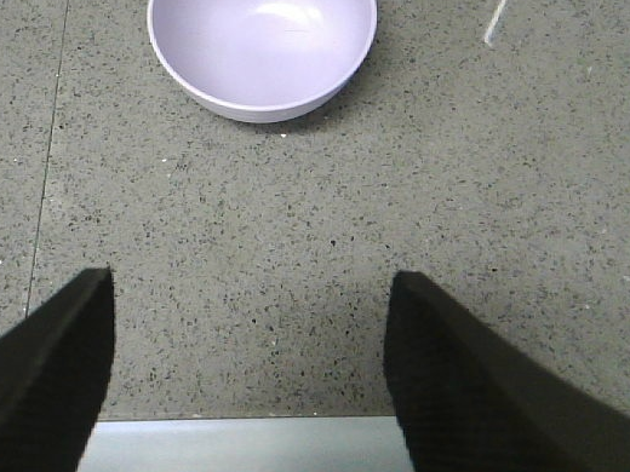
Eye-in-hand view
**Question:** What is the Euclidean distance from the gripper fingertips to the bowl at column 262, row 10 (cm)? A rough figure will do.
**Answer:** The separation between the fingertips and the bowl at column 262, row 10 measures 31 cm.

